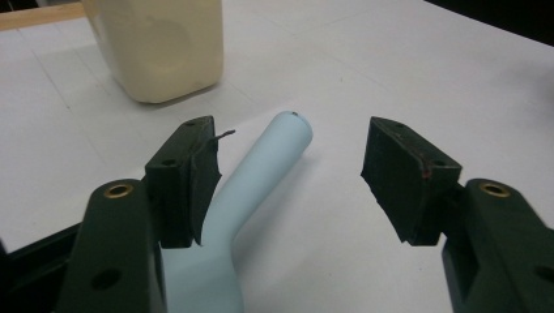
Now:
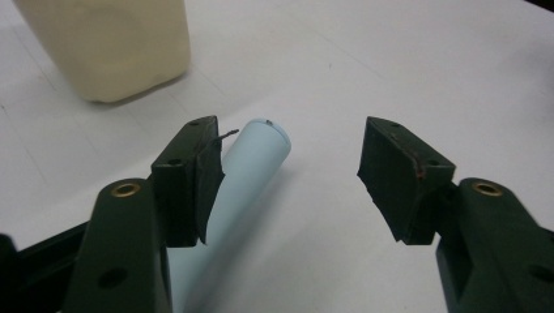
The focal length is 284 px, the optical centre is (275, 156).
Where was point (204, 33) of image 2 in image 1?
[232, 54]
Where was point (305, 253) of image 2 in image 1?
[327, 223]
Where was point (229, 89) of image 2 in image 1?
[255, 96]
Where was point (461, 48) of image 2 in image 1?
[456, 67]
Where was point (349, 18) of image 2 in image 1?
[355, 44]
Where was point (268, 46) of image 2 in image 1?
[286, 64]
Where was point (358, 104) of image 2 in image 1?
[366, 110]
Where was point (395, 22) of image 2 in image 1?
[396, 47]
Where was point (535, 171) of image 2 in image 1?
[530, 164]
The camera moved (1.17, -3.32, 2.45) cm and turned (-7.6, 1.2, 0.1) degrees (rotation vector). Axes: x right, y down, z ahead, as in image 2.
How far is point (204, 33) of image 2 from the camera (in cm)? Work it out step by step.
Same point in image 1: (232, 54)
Lens distortion: small
Corrected for the turn = (232, 54) rotated by (7.6, -1.2, -0.1) degrees = (223, 9)
Parallax in y = 9 - 33 = -24 px
Pixels from centre = 9 - 156 = -147 px
Depth = (focal length · move down - pixels from centre · move ahead) / parallax = (284 · (-3.32) - (-147) · 2.45) / (-24) = (-942.88 - (-360.15)) / (-24) = -582.73 / (-24) = 24.3 cm
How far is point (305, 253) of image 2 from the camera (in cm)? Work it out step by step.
Same point in image 1: (327, 223)
Lens distortion: small
Corrected for the turn = (327, 223) rotated by (7.6, -1.2, -0.1) degrees = (320, 184)
Parallax in y = 184 - 253 = -69 px
Pixels from centre = 184 - 156 = 28 px
Depth = (focal length · move down - pixels from centre · move ahead) / parallax = (284 · (-3.32) - 28 · 2.45) / (-69) = (-942.88 - 68.6) / (-69) = -1011.48 / (-69) = 14.7 cm
